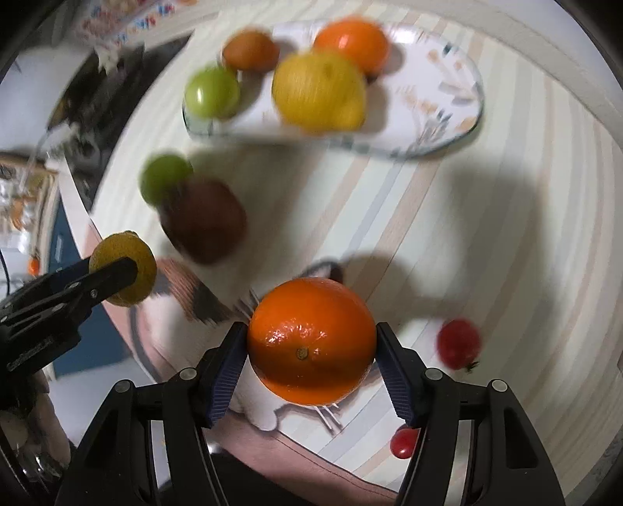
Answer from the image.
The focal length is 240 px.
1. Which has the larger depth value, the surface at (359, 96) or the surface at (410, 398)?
surface at (359, 96)
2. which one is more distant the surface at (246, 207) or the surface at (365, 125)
surface at (246, 207)
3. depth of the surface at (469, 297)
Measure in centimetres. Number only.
13.2
